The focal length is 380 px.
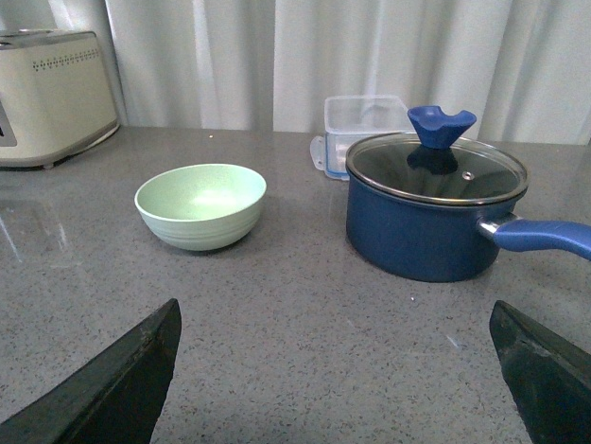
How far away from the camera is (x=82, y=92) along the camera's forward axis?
63.2cm

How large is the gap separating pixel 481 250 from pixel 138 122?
69.8 centimetres

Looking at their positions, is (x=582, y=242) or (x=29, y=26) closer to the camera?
(x=582, y=242)

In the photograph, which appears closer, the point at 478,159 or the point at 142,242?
the point at 478,159

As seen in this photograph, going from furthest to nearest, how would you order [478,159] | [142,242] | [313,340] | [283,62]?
1. [283,62]
2. [142,242]
3. [478,159]
4. [313,340]

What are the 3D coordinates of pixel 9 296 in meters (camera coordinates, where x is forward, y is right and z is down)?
(0.334, -0.255, 0.067)

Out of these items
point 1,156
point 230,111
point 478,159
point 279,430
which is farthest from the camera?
point 230,111

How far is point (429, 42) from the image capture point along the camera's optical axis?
2.131 ft

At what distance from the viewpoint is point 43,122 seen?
55.2 centimetres

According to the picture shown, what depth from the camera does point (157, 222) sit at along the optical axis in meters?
0.346

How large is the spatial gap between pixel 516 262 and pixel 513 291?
0.048 m

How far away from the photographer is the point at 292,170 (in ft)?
1.883

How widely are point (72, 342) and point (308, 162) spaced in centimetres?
41.4

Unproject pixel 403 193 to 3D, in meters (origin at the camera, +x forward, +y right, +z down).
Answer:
(0.306, 0.087, -0.023)

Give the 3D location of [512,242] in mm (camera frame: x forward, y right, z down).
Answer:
(282, 164, 16)

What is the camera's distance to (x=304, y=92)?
0.703m

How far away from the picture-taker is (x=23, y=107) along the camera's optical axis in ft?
1.729

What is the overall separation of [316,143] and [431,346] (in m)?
0.446

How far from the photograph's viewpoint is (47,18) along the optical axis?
0.695 metres

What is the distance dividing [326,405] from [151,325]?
190 mm

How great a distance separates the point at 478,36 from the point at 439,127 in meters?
0.401

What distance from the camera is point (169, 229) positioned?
13.68 inches

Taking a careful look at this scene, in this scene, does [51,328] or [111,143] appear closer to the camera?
[51,328]
